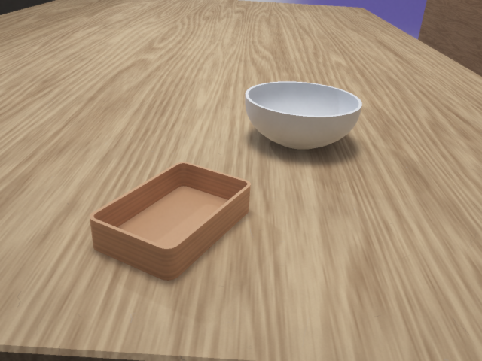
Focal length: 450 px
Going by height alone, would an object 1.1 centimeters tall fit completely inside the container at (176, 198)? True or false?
true
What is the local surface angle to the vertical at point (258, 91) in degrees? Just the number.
4
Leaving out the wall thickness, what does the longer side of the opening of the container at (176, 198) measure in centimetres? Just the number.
8.7
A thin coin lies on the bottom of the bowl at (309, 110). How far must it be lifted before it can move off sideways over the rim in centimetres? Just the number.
3.8
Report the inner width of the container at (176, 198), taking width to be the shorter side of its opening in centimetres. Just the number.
5.5
